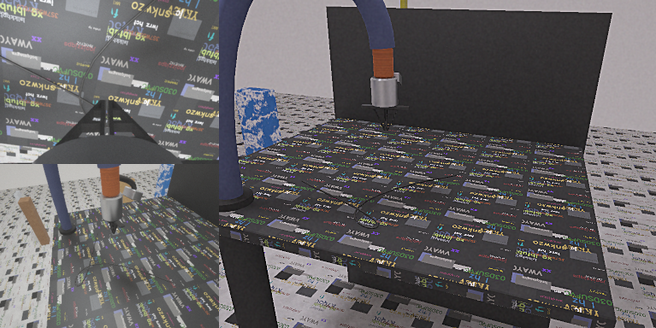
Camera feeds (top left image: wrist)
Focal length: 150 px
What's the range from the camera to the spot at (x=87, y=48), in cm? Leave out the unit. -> 25.3
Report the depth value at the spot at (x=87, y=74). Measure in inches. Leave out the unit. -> 10.6
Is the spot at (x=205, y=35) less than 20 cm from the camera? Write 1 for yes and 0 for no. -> 0
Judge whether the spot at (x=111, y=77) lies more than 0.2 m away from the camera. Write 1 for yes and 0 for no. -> 1
